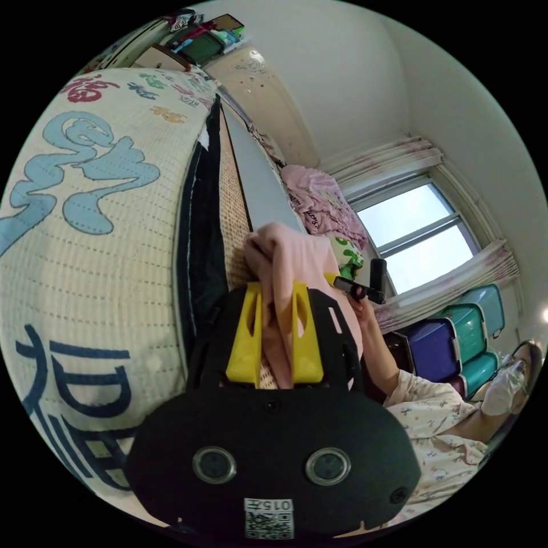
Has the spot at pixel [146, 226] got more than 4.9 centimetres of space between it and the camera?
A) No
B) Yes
B) Yes
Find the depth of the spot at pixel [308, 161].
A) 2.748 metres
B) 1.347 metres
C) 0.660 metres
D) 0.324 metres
A) 2.748 metres
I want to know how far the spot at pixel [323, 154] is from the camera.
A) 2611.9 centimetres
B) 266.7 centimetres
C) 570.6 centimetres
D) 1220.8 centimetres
B) 266.7 centimetres
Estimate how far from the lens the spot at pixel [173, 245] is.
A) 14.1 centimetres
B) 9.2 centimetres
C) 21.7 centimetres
A) 14.1 centimetres
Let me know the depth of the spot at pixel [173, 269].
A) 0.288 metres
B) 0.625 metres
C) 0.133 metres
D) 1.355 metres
C) 0.133 metres
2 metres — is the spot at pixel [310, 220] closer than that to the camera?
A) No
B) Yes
B) Yes
